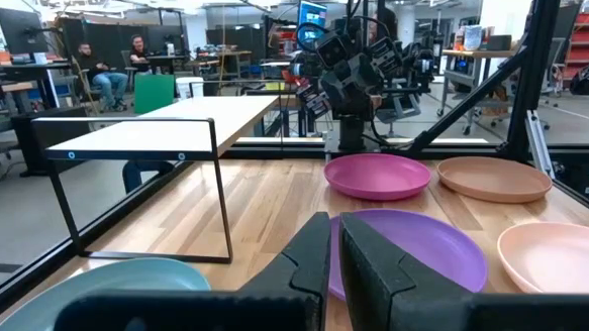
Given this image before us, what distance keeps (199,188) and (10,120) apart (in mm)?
3563

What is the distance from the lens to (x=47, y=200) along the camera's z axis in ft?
9.05

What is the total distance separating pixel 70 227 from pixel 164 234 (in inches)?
4.45

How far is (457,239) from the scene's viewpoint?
15.48 inches

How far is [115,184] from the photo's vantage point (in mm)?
3040

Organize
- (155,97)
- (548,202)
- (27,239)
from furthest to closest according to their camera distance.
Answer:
(155,97)
(27,239)
(548,202)

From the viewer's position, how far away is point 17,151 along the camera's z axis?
3.78 meters

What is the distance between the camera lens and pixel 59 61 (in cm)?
411.8

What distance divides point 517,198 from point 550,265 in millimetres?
173

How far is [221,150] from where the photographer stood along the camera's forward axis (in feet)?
1.22

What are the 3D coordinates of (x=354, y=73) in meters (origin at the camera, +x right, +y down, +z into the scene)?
(0.102, -0.158, 0.560)

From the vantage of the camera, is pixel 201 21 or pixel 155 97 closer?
pixel 201 21

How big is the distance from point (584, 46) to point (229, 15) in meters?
5.23

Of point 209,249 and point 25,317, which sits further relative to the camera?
point 209,249

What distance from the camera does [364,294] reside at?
0.07 metres

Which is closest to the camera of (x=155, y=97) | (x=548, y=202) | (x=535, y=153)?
(x=548, y=202)

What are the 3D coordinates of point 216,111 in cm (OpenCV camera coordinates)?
(-13.3, -9.3, 57.0)

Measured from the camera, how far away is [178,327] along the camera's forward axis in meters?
0.04

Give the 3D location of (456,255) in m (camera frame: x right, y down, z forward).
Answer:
(0.192, 0.108, 0.379)

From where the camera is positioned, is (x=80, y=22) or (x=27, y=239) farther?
(x=80, y=22)

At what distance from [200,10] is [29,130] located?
2.55m

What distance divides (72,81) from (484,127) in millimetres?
5353

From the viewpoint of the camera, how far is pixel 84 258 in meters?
0.42
